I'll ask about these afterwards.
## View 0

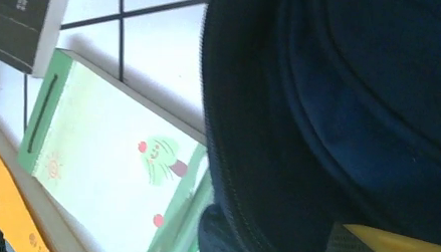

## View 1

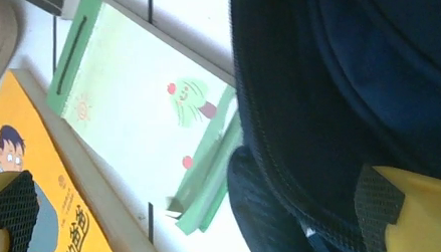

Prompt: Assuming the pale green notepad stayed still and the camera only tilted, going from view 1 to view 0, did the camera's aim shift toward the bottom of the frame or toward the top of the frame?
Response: Toward the top of the frame.

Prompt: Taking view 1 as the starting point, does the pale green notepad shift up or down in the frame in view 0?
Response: Down.

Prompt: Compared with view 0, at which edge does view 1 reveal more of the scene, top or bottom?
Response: Bottom.

